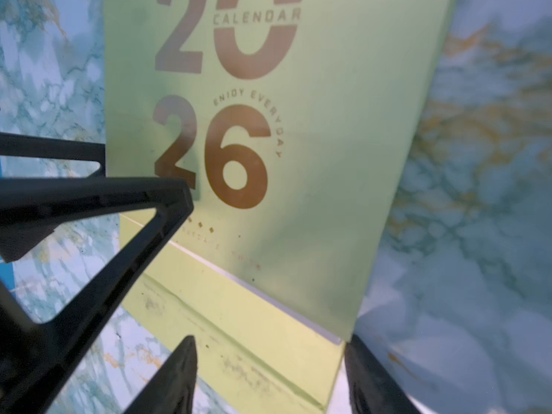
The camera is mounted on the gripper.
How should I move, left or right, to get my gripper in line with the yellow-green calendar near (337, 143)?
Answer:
Pretty sure it's right.
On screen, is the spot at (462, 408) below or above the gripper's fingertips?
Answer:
In the image, the spot at (462, 408) is below the gripper's fingertips.
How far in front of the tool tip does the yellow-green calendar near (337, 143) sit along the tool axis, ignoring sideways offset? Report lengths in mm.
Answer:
Around 20 millimetres to go.
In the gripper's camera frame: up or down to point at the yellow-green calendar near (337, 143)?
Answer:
I'd say up.
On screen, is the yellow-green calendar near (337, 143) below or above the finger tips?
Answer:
The yellow-green calendar near (337, 143) appears above the finger tips in the photo.
